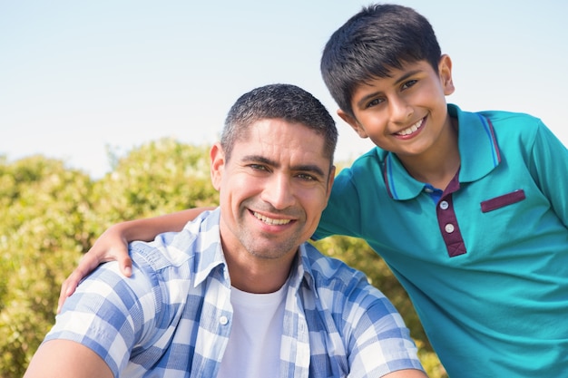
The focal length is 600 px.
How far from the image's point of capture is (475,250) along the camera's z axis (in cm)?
265

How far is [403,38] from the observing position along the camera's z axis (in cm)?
279

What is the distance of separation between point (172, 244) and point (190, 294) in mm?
243

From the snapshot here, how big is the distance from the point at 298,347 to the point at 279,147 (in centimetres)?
81

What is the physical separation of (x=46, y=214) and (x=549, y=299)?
12.2 ft

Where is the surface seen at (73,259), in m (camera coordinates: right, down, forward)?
(-1.52, 0.51, 4.36)

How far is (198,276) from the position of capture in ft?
7.75

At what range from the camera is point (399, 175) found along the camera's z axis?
9.26 feet

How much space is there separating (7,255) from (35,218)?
13.8 inches

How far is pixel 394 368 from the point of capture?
2.32 m

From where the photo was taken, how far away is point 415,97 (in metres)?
2.66

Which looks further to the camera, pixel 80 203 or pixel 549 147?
pixel 80 203

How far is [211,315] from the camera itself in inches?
92.2

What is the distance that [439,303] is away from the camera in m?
2.79

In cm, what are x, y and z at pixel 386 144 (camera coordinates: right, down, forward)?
(47, -20, 276)

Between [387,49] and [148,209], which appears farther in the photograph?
[148,209]

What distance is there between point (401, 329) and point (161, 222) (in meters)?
1.16

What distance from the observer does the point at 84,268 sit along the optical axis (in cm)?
231

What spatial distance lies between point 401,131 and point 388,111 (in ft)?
0.36

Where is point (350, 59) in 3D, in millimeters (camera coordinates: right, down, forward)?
(314, -611, 2840)
